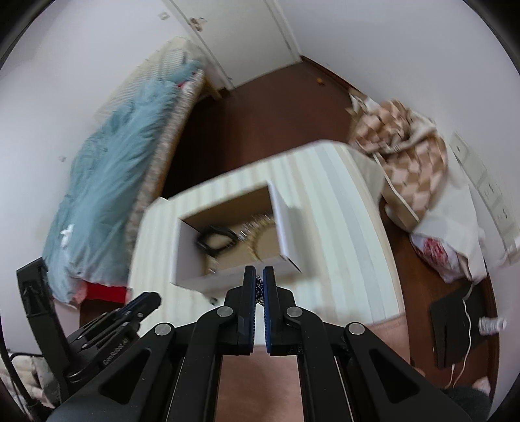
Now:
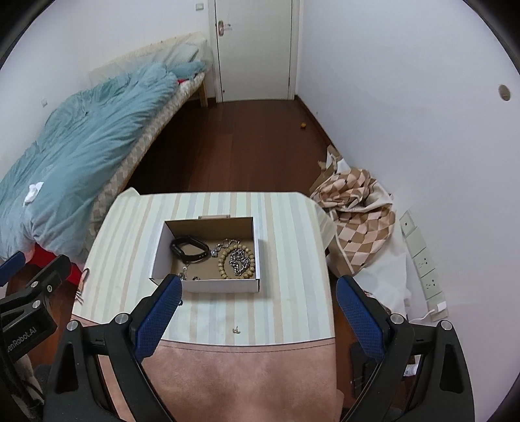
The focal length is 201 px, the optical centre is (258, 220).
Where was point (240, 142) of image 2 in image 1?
[264, 118]
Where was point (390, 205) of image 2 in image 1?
[435, 131]
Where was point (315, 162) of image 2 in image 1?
[343, 111]
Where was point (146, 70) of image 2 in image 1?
[144, 89]
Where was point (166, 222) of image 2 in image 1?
[183, 220]
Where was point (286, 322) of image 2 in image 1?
[339, 303]
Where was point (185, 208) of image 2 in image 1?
[207, 199]
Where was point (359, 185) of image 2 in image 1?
[395, 118]
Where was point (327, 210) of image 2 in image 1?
[371, 155]
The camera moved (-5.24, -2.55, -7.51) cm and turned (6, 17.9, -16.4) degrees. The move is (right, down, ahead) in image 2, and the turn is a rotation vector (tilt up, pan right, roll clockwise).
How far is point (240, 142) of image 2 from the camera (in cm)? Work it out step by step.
In image 1: (264, 118)
Lens distortion: too large to triangulate
Depth by eye ≈ 146.5 cm
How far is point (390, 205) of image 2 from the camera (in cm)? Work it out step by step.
In image 1: (435, 131)
Lens distortion: too large to triangulate
Depth by eye ≈ 63.2 cm
